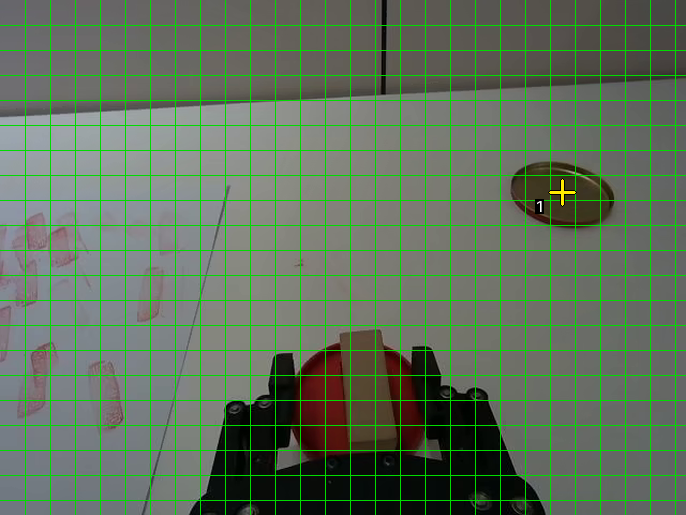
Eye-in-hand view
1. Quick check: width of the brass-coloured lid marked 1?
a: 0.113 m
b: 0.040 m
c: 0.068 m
c
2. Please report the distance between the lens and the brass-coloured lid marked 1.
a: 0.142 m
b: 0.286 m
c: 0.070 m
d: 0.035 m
b
